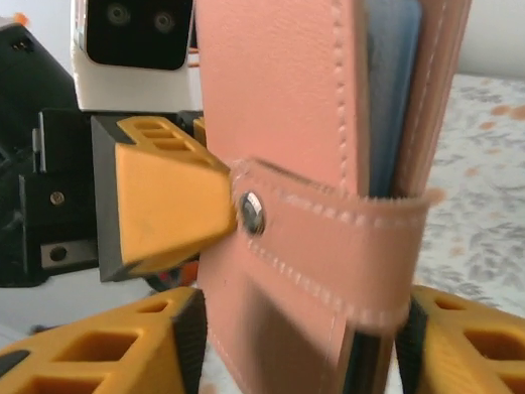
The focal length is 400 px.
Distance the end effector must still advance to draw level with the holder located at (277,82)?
Approximately 1.1 cm
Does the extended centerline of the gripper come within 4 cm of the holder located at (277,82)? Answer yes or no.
No
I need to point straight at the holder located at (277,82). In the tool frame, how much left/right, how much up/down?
0.5 cm to the left / 5.1 cm up
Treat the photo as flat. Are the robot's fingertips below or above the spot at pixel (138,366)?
Above
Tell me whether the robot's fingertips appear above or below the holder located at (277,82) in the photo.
Below
